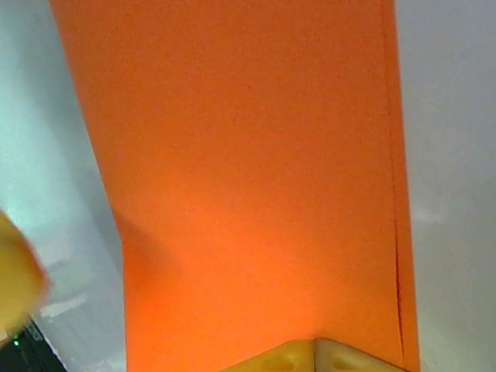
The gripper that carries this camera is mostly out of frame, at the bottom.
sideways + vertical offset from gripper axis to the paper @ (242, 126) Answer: It's 14 millimeters to the left and 45 millimeters up.
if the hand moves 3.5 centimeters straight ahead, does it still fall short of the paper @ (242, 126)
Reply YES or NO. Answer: NO
